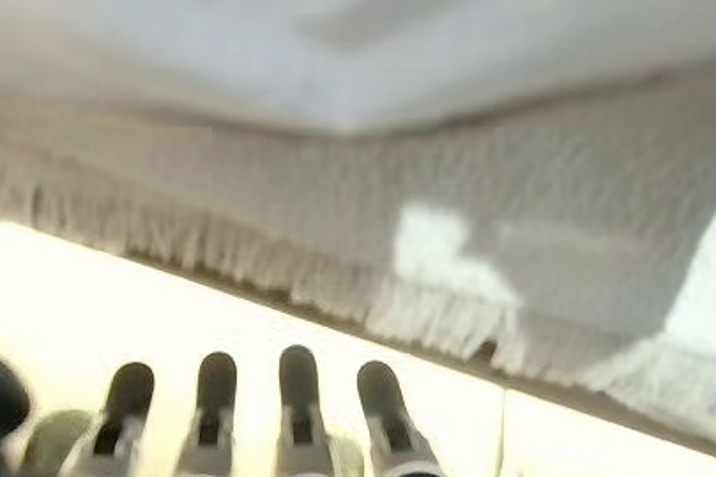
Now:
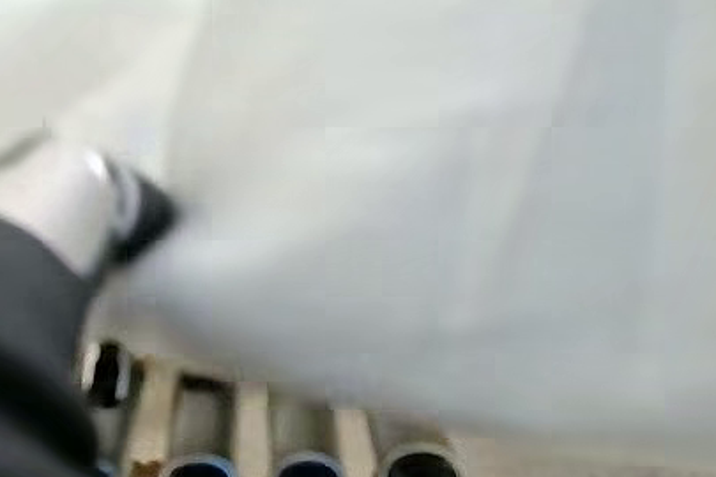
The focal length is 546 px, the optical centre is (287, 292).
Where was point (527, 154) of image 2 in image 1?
out of view
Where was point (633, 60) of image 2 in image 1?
out of view
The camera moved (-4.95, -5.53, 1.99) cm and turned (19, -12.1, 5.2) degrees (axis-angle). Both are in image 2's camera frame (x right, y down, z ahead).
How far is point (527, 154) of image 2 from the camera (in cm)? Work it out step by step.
In image 1: out of view, so can't triangulate
Depth: about 10.7 cm
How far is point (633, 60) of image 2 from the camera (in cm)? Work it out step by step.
In image 1: out of view, so can't triangulate
Depth: about 10.7 cm
